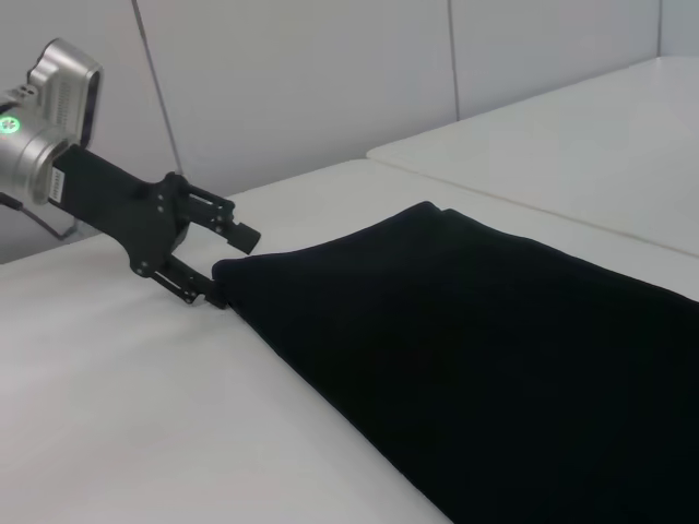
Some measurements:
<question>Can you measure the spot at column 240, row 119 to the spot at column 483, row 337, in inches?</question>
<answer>20.6in.</answer>
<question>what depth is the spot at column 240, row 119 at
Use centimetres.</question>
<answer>82.5cm.</answer>
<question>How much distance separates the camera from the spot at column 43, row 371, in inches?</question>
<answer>18.4in.</answer>
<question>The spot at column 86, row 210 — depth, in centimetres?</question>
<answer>48.7cm.</answer>
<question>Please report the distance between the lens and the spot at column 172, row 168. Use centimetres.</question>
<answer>81.1cm.</answer>
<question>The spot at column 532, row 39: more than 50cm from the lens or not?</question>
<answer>Yep.</answer>
